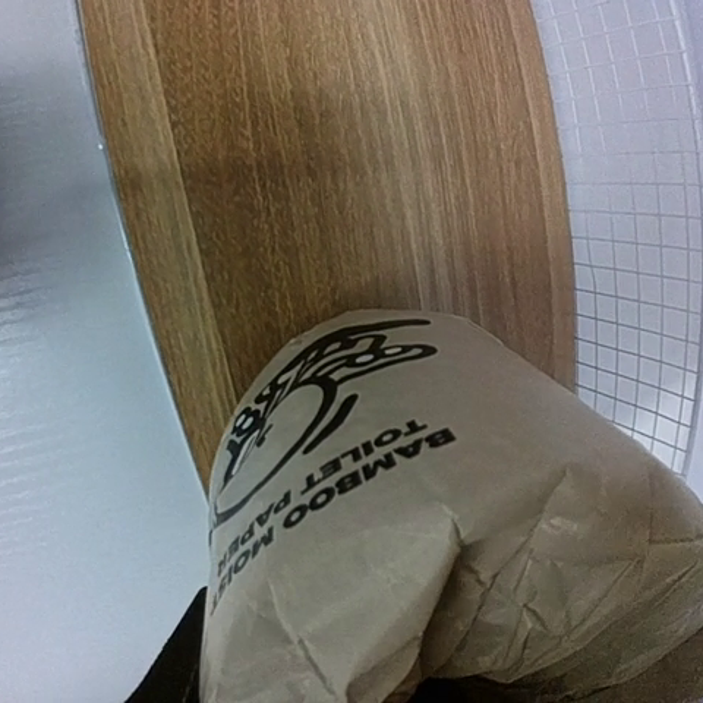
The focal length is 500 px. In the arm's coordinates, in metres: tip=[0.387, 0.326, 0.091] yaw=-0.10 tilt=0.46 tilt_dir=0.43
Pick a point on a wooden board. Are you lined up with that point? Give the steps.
Wooden board: at (325, 157)
Going straight down, the gripper lands at: (199, 455)
Offset right in the picture ≈ 0.046 m
Offset up in the picture ≈ 0.098 m
Picture right, in the arm's axes = (cos(yaw), sin(yaw)) = (cos(-0.10), sin(-0.10)) = (0.995, -0.100)
Picture up, in the arm's axes = (-sin(yaw), cos(yaw)) = (0.100, 0.995)
Move = offset right · picture right + offset up · picture up = 0.046 · (0.995, -0.100) + 0.098 · (0.100, 0.995) = (0.056, 0.093) m
Goal = tip + move = (0.387, 0.326) + (0.056, 0.093) = (0.443, 0.419) m
Length of the move = √(0.056² + 0.093²) = 0.109 m
Lined up (within 0.02 m)? 0.109 ≥ 0.02, so no
